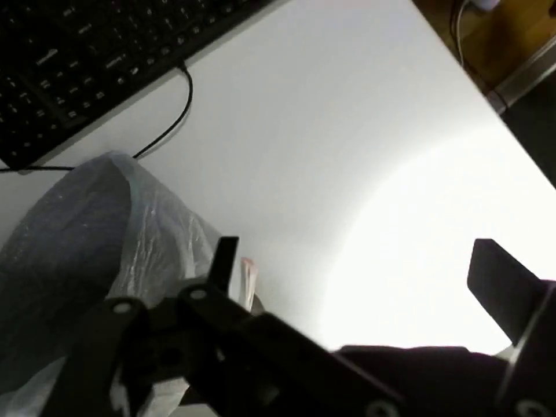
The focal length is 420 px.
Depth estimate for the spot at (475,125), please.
21.9 inches
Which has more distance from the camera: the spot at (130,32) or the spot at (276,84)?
the spot at (276,84)
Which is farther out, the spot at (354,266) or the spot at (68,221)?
the spot at (354,266)
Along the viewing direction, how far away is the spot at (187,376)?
4.5 inches
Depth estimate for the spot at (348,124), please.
20.8 inches
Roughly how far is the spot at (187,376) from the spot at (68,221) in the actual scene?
19.4 inches
